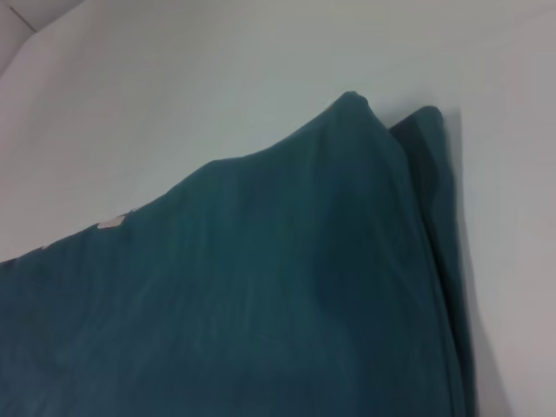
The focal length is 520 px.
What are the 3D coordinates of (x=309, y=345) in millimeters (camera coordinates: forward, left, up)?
(267, -14, -68)

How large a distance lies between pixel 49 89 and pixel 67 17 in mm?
305

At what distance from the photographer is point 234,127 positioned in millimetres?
451

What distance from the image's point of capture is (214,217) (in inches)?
14.93

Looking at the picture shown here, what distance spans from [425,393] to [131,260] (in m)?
0.257

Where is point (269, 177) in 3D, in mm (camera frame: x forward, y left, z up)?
(365, 9, 23)

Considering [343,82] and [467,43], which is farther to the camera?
[343,82]

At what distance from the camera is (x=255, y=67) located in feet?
1.622

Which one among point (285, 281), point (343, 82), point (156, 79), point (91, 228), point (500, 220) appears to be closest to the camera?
point (500, 220)

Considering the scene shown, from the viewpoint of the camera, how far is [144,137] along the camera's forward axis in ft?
1.764

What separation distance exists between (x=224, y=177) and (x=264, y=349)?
0.156 meters

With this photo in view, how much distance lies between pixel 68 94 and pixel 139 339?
1.747 ft

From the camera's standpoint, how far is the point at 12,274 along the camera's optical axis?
1.658ft

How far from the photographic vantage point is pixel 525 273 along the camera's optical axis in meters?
0.237

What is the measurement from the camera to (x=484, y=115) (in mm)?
304

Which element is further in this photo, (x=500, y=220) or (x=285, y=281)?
(x=285, y=281)

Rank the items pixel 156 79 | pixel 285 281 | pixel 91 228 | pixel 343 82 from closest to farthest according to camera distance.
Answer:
pixel 285 281, pixel 343 82, pixel 91 228, pixel 156 79

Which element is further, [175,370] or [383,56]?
[383,56]

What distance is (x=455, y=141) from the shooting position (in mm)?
304

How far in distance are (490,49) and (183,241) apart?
0.242m

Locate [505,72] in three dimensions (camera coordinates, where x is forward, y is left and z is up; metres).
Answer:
(0.315, -0.132, 0.082)

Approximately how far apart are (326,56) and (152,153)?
0.190 meters

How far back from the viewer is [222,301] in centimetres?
32.1
